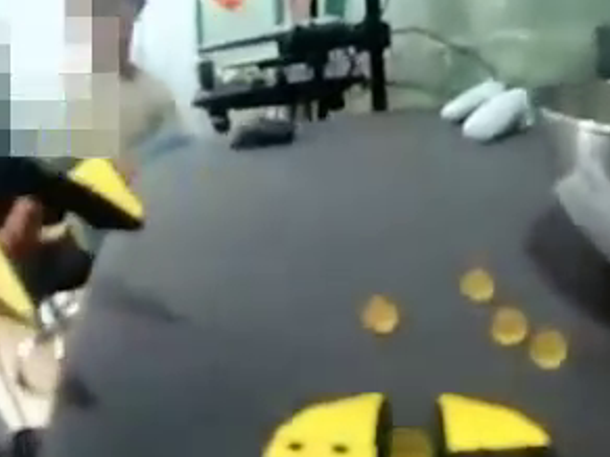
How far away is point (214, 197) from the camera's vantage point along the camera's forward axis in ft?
1.375

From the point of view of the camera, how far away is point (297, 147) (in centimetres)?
56.2

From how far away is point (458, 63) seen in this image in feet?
3.402

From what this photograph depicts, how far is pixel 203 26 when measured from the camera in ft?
10.581

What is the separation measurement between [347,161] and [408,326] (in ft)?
0.972

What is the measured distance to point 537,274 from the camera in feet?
0.686

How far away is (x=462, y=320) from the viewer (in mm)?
190

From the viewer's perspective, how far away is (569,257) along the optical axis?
21.7 cm

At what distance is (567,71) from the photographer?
2.238 feet

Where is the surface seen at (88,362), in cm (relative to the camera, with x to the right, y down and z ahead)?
(-11.5, 6.9, 20.2)

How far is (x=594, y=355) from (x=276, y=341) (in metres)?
0.140

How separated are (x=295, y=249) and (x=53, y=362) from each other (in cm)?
162.0

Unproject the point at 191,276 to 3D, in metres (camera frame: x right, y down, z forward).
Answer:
(-0.074, 0.031, 0.275)

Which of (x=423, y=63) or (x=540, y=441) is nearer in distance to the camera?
(x=540, y=441)

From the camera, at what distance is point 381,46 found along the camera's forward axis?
34.84 inches

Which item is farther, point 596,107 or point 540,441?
point 596,107

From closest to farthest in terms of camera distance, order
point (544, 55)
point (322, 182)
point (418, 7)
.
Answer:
point (322, 182) < point (544, 55) < point (418, 7)

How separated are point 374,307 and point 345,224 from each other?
117 millimetres

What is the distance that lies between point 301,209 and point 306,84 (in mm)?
1503

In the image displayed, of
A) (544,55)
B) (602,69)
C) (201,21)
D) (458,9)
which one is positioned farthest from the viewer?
(201,21)

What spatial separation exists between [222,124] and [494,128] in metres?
1.540

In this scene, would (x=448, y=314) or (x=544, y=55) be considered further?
(x=544, y=55)

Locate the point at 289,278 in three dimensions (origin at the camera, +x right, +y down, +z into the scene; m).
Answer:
(-0.010, 0.029, 0.254)
